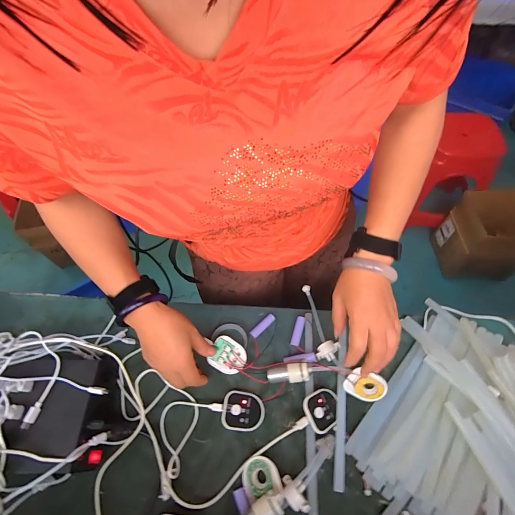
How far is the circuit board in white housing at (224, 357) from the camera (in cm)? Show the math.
Edge pixels: (212, 343), (245, 365)
Actual span: about 6.3 cm
Span in pixels = sqrt((245 - 212)^2 + (365 - 343)^2) = 40 px
Focal length: about 290 px
Depth = focal length * actual span / span in pixels = 290 * 6.3 / 40 = 45.7 cm
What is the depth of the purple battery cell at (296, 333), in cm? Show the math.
Edge pixels: (302, 316), (294, 346)
Actual span: about 5.3 cm
Span in pixels = sqrt((302 - 294)^2 + (346 - 316)^2) = 31 px
Depth = focal length * actual span / span in pixels = 290 * 5.3 / 31 = 49.6 cm
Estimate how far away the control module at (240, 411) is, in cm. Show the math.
Edge pixels: (221, 411), (265, 411)
Actual span: about 6.3 cm
Span in pixels = 265 - 221 = 44 px
Depth = focal length * actual span / span in pixels = 290 * 6.3 / 44 = 41.5 cm
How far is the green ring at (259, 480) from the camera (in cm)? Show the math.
Edge pixels: (257, 457), (257, 498)
Actual span: about 5.3 cm
Span in pixels = 498 - 457 = 41 px
Depth = focal length * actual span / span in pixels = 290 * 5.3 / 41 = 37.5 cm
